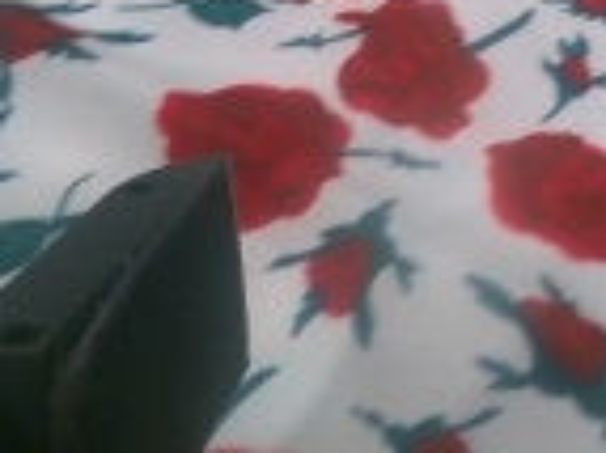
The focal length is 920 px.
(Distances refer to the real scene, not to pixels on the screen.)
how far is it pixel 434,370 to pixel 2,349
3.2 inches

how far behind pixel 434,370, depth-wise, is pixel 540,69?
1.1 inches

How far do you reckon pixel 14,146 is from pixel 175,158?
1.0 inches

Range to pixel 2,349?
2.7 inches

